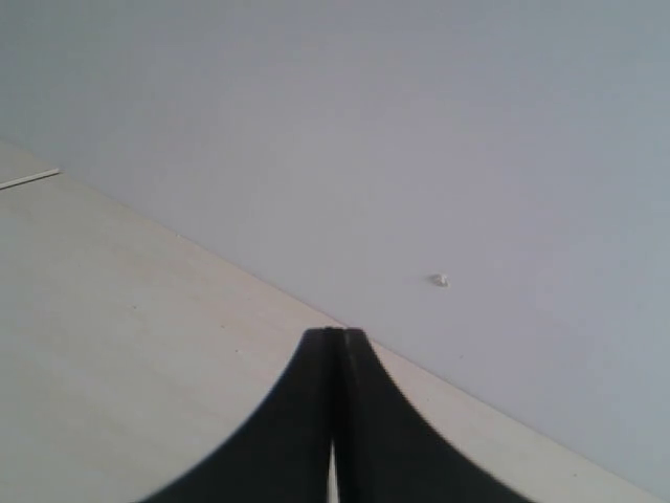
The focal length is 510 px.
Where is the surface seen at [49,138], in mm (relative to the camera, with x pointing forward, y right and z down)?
(676, -368, -116)

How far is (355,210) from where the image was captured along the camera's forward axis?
2.086 feet

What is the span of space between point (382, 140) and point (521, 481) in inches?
16.37

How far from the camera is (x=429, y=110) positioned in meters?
0.576

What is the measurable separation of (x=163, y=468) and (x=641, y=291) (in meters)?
0.545

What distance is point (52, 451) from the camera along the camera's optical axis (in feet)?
1.113

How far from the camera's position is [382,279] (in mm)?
664

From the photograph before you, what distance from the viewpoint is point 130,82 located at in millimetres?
628

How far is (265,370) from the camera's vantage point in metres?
0.529

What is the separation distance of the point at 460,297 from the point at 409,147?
203 mm

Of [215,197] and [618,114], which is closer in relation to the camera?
[618,114]

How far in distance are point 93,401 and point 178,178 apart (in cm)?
33.6

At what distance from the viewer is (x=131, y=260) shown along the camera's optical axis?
1.934 feet

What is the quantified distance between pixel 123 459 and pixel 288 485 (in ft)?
1.163

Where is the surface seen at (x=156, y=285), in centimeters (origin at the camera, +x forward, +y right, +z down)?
(56.9, -19.4, 6.3)

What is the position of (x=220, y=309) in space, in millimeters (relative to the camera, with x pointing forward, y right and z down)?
(588, -129, 93)

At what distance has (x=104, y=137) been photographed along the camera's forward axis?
661 mm

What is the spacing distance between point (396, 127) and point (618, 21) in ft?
0.785

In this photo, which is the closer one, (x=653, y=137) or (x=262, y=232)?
(x=653, y=137)

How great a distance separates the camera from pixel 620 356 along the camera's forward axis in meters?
0.643
